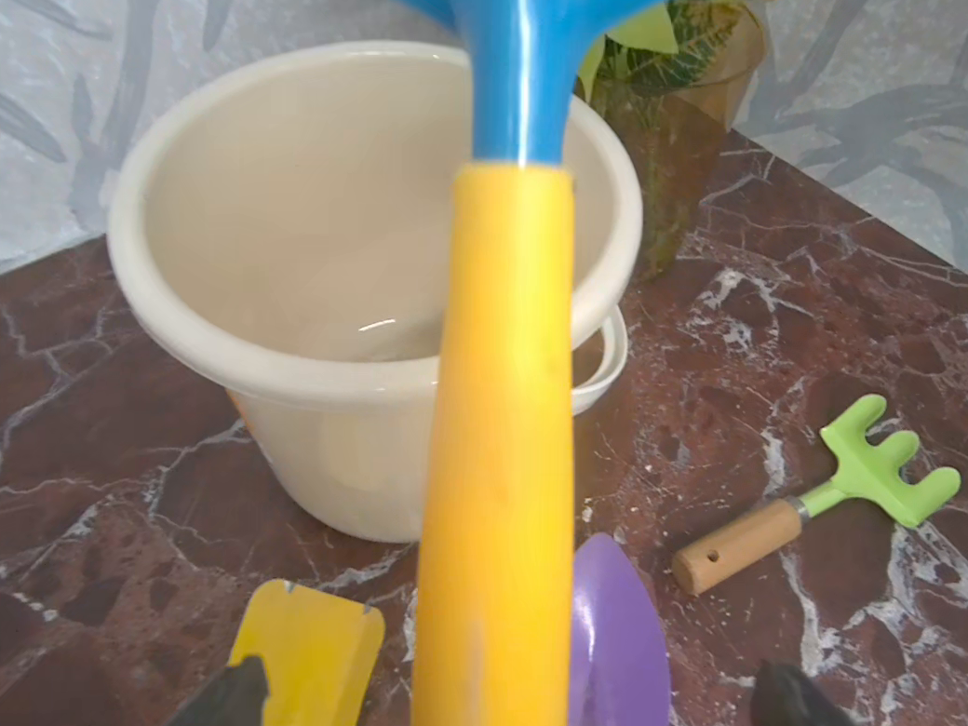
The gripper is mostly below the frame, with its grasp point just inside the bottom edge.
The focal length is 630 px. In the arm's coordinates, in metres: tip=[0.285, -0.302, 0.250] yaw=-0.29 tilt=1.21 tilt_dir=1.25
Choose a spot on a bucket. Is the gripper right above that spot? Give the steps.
Bucket: at (328, 454)
Where the gripper would land: (504, 695)
Gap right in the image ≈ -0.064 m
Gap up in the image ≈ 0.116 m
Image right, in the arm's axes = (cos(yaw), sin(yaw)) = (cos(-0.29), sin(-0.29)) = (0.958, -0.286)
Image up, in the arm's axes = (-sin(yaw), cos(yaw)) = (0.286, 0.958)
Move = gap right · image right + gap up · image up = -0.064 · (0.958, -0.286) + 0.116 · (0.286, 0.958) = (-0.028, 0.129) m
Target = tip + move = (0.285, -0.302) + (-0.028, 0.129) = (0.257, -0.173) m
Distance to move = √((-0.028)² + 0.129²) = 0.132 m
Lined up (within 0.02 m)? 0.132 ≥ 0.02, so no
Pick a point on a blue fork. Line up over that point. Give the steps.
Blue fork: at (500, 463)
Where the gripper would land: (504, 695)
Gap right in the image ≈ -0.003 m
Gap up in the image ≈ 0.016 m
Image right, in the arm's axes = (cos(yaw), sin(yaw)) = (cos(-0.29), sin(-0.29)) = (0.958, -0.286)
Image up, in the arm's axes = (-sin(yaw), cos(yaw)) = (0.286, 0.958)
Move = gap right · image right + gap up · image up = -0.003 · (0.958, -0.286) + 0.016 · (0.286, 0.958) = (0.002, 0.016) m
Target = tip + move = (0.285, -0.302) + (0.002, 0.016) = (0.287, -0.286) m
Distance to move = √(0.002² + 0.016²) = 0.016 m
Lined up already (within 0.02 m)? 0.016 < 0.02, so yes
